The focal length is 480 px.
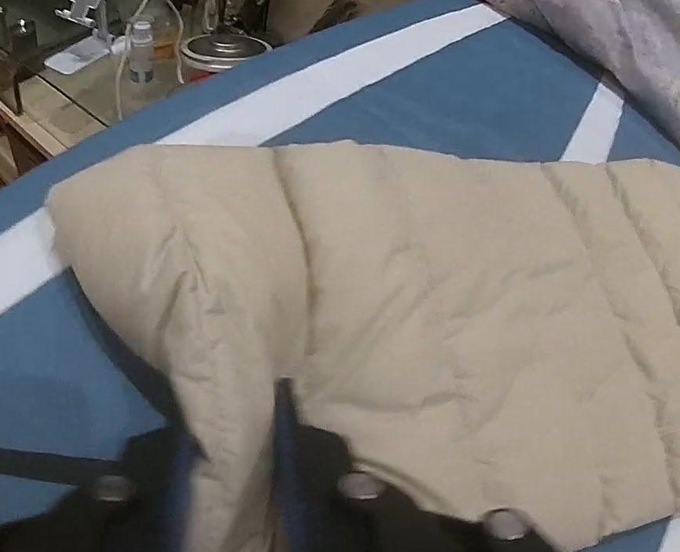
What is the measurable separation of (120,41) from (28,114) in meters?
0.215

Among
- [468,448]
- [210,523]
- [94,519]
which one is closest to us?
[94,519]

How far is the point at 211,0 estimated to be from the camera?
65.7cm

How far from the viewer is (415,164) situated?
0.626 ft

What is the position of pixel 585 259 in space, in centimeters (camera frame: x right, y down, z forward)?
(11.0, -0.7, 19.5)

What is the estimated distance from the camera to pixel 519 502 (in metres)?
0.132

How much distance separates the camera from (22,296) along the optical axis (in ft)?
0.397

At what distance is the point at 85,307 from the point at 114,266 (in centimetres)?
2.1

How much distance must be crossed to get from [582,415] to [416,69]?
20.5 cm

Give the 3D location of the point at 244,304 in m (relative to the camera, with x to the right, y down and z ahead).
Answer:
(-0.023, 0.007, 0.117)

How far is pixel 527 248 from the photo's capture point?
18.6 cm

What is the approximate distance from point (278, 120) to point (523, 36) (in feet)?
0.982

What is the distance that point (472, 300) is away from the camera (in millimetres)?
160

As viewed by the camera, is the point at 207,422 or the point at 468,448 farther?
the point at 468,448

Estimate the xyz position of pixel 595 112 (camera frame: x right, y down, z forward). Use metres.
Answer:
(0.204, -0.122, 0.322)

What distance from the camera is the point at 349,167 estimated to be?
16.7cm

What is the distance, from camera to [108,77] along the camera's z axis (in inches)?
24.53

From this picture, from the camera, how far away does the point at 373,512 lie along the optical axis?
2.96 inches

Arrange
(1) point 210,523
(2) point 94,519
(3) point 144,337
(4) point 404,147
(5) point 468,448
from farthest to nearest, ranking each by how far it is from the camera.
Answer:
1. (4) point 404,147
2. (5) point 468,448
3. (3) point 144,337
4. (1) point 210,523
5. (2) point 94,519

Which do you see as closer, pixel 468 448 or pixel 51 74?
pixel 468 448
